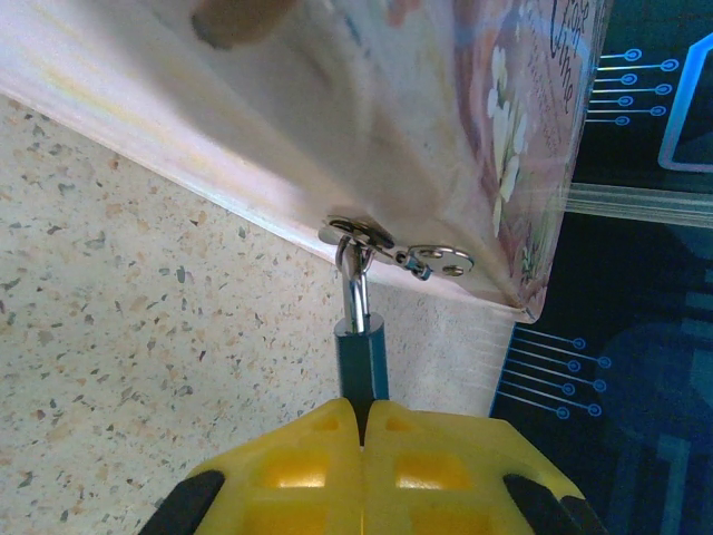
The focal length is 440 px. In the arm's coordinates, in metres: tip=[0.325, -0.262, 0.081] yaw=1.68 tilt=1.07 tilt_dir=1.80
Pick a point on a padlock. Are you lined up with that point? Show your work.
Padlock: at (362, 351)
Where the gripper would land if lowered straight down: (155, 343)
Offset right in the picture ≈ 0.004 m
Offset up in the picture ≈ 0.016 m
Picture right, in the arm's axes = (cos(yaw), sin(yaw)) = (cos(1.68), sin(1.68)) = (-0.109, 0.994)
Picture up, in the arm's axes = (-sin(yaw), cos(yaw)) = (-0.994, -0.109)
Move = offset right * picture right + offset up * picture up = 0.004 * (-0.109, 0.994) + 0.016 * (-0.994, -0.109) = (-0.016, 0.002) m
Goal = tip + move = (0.325, -0.262) + (-0.016, 0.002) = (0.309, -0.260) m
Length of the move = sqrt((-0.016)^2 + 0.002^2) = 0.016 m
Lined up (within 0.02 m)? 0.016 < 0.02, so yes
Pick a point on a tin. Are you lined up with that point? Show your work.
Tin: at (334, 134)
Where the gripper would land if lowered straight down: (155, 343)
Offset right in the picture ≈ -0.014 m, after correcting for the viewing angle (in raw pixels, the point is right of the landing spot)
Offset up in the picture ≈ 0.061 m
Picture right, in the arm's axes = (cos(yaw), sin(yaw)) = (cos(1.68), sin(1.68)) = (-0.109, 0.994)
Picture up, in the arm's axes = (-sin(yaw), cos(yaw)) = (-0.994, -0.109)
Move = offset right * picture right + offset up * picture up = -0.014 * (-0.109, 0.994) + 0.061 * (-0.994, -0.109) = (-0.059, -0.021) m
Goal = tip + move = (0.325, -0.262) + (-0.059, -0.021) = (0.266, -0.283) m
Length of the move = sqrt((-0.059)^2 + (-0.021)^2) = 0.063 m
Lined up (within 0.02 m)? 0.063 >= 0.02, so no
